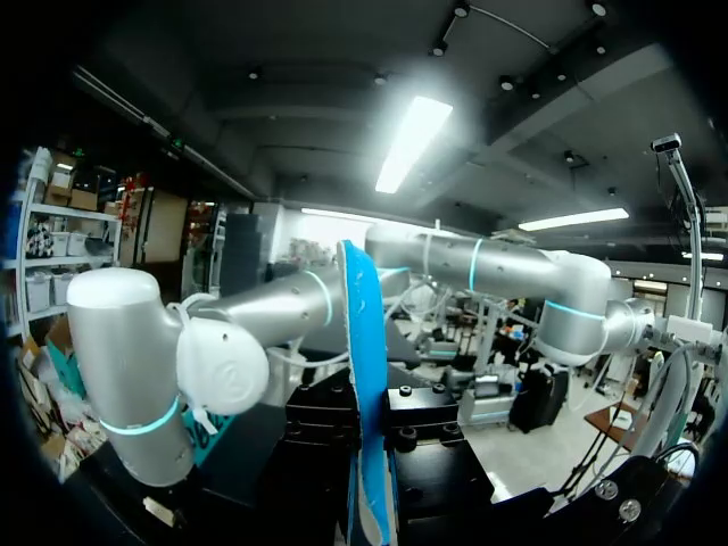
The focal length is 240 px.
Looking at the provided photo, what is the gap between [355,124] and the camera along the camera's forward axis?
2456 millimetres

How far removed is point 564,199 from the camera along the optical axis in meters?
2.65

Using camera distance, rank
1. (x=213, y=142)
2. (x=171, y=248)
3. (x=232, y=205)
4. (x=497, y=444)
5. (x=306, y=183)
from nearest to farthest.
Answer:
(x=497, y=444) → (x=213, y=142) → (x=171, y=248) → (x=232, y=205) → (x=306, y=183)

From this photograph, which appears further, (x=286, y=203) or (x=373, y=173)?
(x=286, y=203)

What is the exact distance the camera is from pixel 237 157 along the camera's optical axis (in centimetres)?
305.1

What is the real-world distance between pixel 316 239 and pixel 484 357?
406.0 cm

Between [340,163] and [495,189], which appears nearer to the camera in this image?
[495,189]

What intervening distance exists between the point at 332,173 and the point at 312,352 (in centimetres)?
366.0

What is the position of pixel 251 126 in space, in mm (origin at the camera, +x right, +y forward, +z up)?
(-1719, 2646, 2206)

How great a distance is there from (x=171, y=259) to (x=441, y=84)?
4.66 meters

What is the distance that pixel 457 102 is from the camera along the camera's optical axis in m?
1.71

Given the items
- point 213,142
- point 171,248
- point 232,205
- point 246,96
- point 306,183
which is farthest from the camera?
point 306,183

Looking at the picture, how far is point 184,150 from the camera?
7.531 ft

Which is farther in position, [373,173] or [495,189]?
[373,173]

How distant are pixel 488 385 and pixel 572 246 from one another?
5129mm

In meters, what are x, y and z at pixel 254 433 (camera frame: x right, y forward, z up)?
(-0.317, 0.499, -0.420)

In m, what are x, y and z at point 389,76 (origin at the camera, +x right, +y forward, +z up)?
(0.166, 1.579, 1.813)

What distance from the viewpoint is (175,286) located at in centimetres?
327.7

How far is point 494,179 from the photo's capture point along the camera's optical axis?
9.458ft

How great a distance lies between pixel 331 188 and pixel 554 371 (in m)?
4.76

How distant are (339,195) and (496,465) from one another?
4.88m

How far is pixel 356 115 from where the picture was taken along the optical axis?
208.1cm

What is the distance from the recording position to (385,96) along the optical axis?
1.87 m
